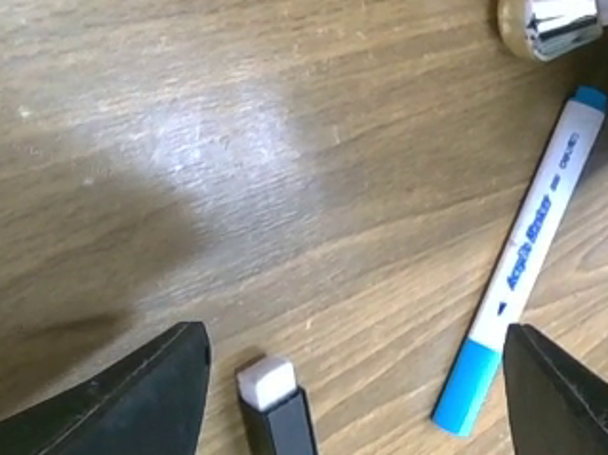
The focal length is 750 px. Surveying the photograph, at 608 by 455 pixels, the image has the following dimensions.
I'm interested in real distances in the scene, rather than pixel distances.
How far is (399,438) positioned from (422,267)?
0.056 m

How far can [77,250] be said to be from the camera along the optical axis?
15.0 cm

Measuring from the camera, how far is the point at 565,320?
0.927 ft

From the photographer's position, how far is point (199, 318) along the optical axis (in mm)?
172

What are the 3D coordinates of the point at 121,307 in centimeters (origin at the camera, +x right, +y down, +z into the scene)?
(-3.7, 1.7, 15.9)

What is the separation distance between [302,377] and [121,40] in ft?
0.320

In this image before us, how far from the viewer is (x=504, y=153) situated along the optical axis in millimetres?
230

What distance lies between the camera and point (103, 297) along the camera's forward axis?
0.511 ft

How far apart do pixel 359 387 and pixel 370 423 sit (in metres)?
0.016

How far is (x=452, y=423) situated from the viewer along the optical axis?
23.6 cm

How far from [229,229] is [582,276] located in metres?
0.169

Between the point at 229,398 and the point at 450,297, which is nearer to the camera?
the point at 229,398

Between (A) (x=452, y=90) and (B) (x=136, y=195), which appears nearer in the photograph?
(B) (x=136, y=195)

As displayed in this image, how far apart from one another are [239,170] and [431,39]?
0.221ft

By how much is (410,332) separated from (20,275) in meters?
0.118

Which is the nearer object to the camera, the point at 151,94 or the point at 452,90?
the point at 151,94

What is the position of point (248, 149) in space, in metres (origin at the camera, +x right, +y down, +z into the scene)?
(-0.012, -0.017, 0.169)

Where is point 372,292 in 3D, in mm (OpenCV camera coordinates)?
(19, 18, 207)

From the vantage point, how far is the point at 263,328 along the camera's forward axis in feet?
0.607

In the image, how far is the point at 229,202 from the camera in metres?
0.169

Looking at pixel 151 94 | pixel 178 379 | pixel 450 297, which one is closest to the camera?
pixel 178 379

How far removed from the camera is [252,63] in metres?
0.164

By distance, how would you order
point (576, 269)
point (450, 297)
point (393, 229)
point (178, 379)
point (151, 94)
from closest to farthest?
point (178, 379) → point (151, 94) → point (393, 229) → point (450, 297) → point (576, 269)
